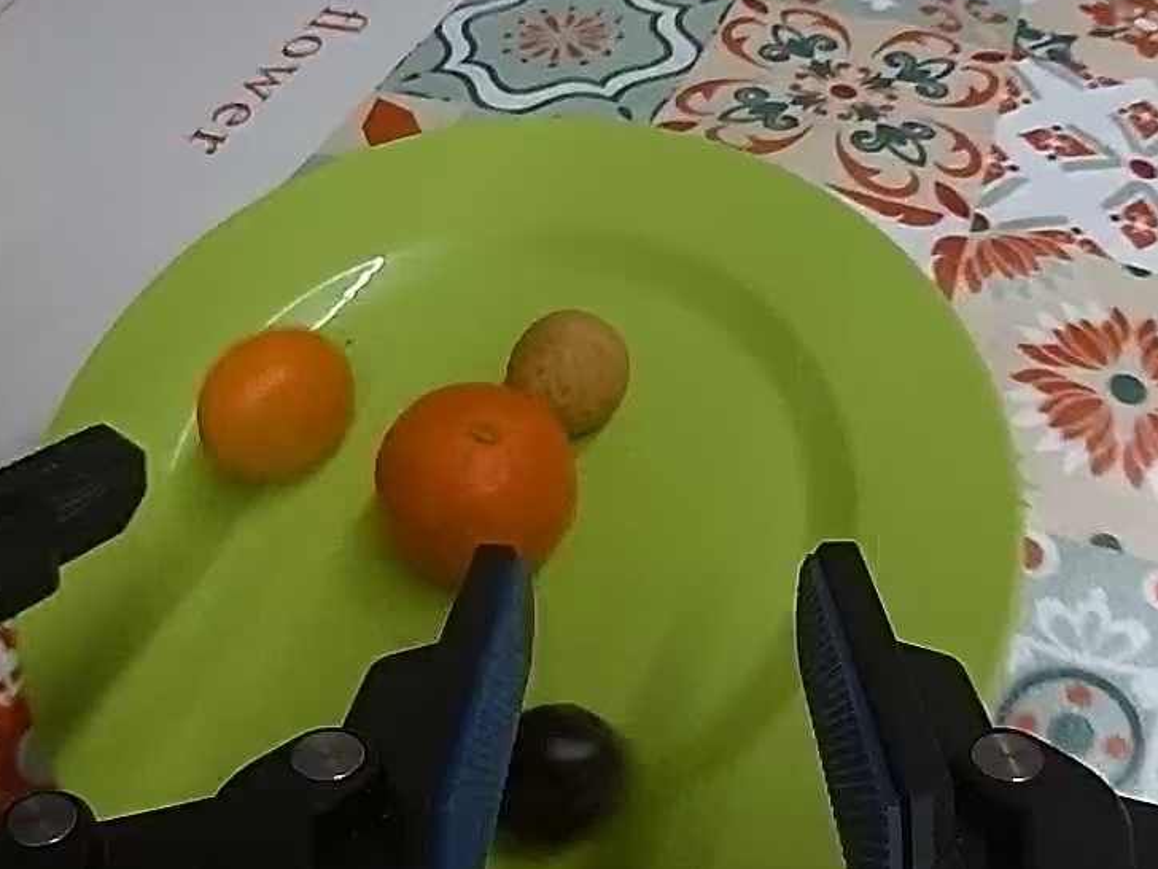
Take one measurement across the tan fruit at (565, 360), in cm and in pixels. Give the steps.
Actual size ≈ 2.5 cm
Edges: (528, 330), (619, 404)
Size in the image = √((619 - 528)² + (404 - 330)²) = 117 px
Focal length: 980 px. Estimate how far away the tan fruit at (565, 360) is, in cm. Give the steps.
Depth = focal length × actual size / size in the image = 980 × 2.5 / 117 = 20.9 cm
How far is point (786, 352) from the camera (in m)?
0.222
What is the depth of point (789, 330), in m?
0.223
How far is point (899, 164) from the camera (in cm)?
27.9
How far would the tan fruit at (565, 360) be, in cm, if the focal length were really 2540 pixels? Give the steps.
Depth = focal length × actual size / size in the image = 2540 × 2.5 / 117 = 54.3 cm
